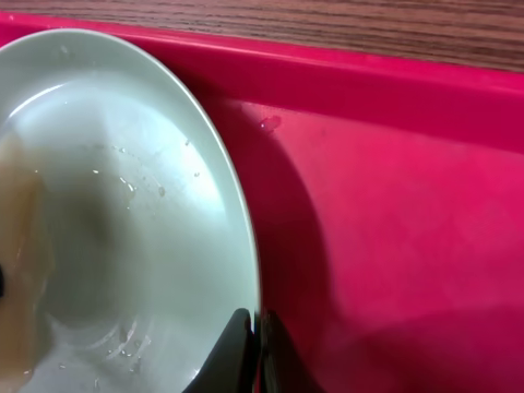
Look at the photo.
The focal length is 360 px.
how far in front of the tool tip is the red tray at 423,167, along the approach
Use a full sentence. To be level with the red tray at 423,167, the gripper must still advance 24 millimeters.
Do you know how far the fingertips are from the plate at 70,107? Use a full sentence. The distance from the fingertips to the plate at 70,107 is 115 millimeters.
how far left right up down to get on the red tray at 423,167
Use a full sentence. For the TCP to aim directly at the red tray at 423,167, the required in-plane correction is 48 millimeters to the right and 36 millimeters up.
